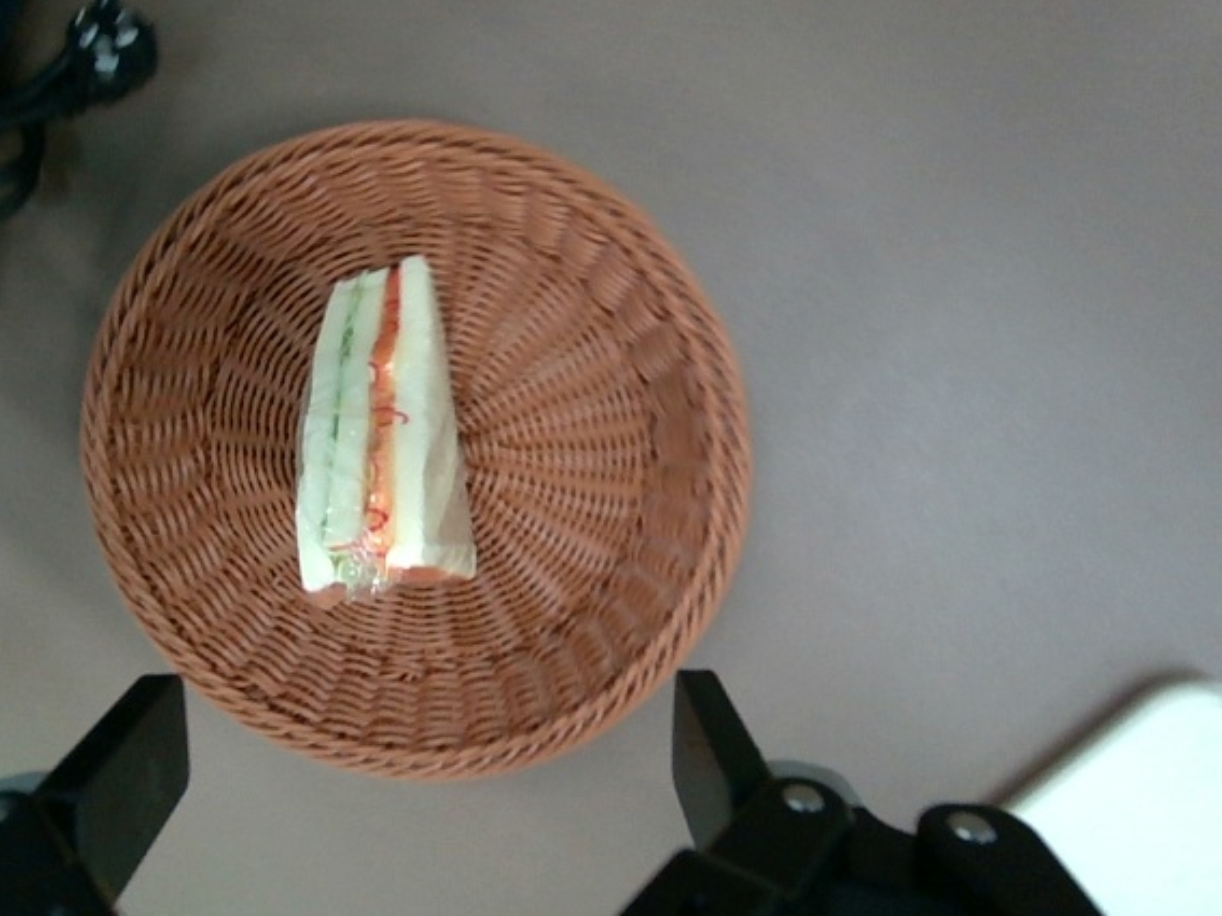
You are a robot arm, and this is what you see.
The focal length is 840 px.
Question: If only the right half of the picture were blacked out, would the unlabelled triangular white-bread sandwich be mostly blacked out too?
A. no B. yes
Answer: A. no

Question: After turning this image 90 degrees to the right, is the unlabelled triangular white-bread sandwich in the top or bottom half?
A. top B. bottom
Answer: A. top

